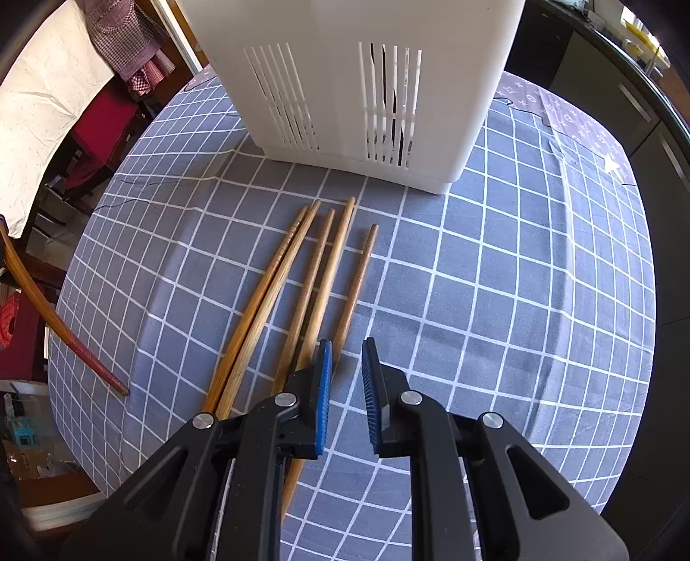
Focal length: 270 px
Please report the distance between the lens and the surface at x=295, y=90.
10.0cm
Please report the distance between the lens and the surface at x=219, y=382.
13.3cm
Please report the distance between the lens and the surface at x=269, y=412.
7.2cm
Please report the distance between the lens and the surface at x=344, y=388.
13.0cm
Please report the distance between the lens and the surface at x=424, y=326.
13.3cm
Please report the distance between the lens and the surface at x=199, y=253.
16.0cm
